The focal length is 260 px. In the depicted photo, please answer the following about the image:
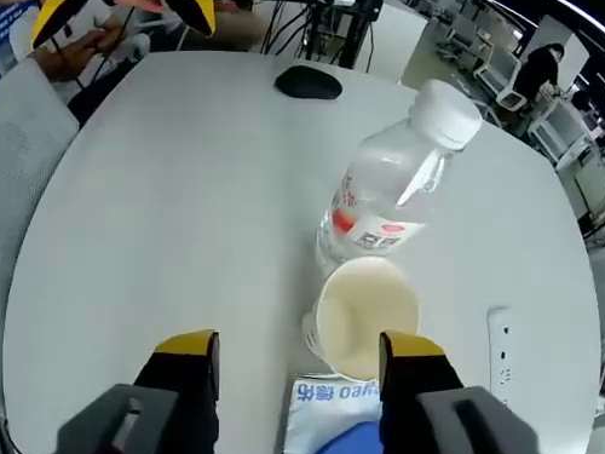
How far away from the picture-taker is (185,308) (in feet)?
0.62

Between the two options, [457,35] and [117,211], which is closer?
[117,211]

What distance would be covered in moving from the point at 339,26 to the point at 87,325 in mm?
2938

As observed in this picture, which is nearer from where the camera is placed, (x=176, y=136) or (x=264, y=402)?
(x=264, y=402)

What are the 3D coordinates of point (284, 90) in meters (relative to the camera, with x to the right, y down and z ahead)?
(-0.025, -0.200, 0.335)

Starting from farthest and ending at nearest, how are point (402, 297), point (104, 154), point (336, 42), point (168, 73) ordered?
point (336, 42) → point (168, 73) → point (104, 154) → point (402, 297)

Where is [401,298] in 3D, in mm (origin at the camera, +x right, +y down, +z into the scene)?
(64, 47, 153)

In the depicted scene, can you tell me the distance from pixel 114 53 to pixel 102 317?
1075mm

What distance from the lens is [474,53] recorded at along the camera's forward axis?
268.0cm

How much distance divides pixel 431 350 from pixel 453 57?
15.487ft

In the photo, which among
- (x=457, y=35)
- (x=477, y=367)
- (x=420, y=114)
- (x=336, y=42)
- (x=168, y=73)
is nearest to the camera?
(x=420, y=114)

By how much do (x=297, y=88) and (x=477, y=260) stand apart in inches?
13.42

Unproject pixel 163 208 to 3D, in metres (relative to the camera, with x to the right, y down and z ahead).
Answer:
(-0.136, -0.017, 0.225)

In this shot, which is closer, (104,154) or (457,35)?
(104,154)

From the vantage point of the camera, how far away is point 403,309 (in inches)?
5.93

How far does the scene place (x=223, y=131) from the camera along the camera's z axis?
0.28 m

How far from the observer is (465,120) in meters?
0.08

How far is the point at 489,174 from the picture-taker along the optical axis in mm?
366

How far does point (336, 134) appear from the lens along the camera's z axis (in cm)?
31.7

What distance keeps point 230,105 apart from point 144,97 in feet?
0.48

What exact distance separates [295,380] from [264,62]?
0.47 m

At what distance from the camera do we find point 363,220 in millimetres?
141

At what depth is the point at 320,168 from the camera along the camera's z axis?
0.28 m
